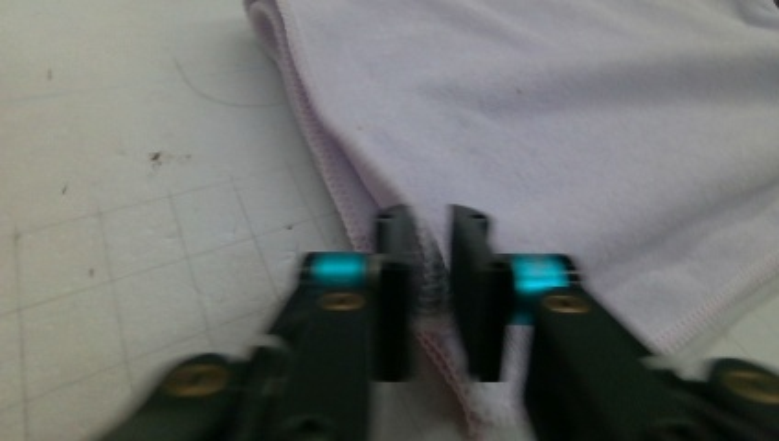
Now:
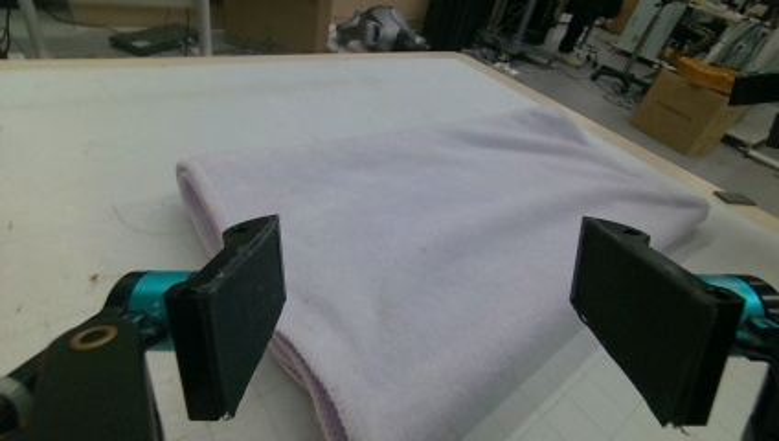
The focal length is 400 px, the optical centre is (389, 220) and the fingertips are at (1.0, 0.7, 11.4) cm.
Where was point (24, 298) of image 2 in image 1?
[71, 175]
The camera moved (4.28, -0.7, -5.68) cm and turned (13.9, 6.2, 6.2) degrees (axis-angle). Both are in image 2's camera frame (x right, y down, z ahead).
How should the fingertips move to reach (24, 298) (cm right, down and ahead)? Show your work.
Same point in image 1: (71, 175)
Lens distortion: small
Without the rotation = (71, 175) rotated by (-13.9, -6.2, -6.2) degrees = (-10, 314)
Disparity in x = -10 - 24 = -34 px
Pixels from centre = -10 - 389 = -399 px
Depth = (focal length × move right - pixels from centre × move ahead) / disparity = (400 × 4.28 - (-399) × (-5.68)) / (-34) = (1712 - 2266.32) / (-34) = -554.32 / (-34) = 16.3 cm
Right of the camera ≈ -15.0 cm
Down from the camera ≈ 3.3 cm
From the fingertips = (right, down, depth) - fingertips = (-15.0, 3.3, 16.3) - (1.0, 0.7, 11.4) = (-16.0, 2.6, 4.9) cm
Would the fingertips close on that exact spot? no
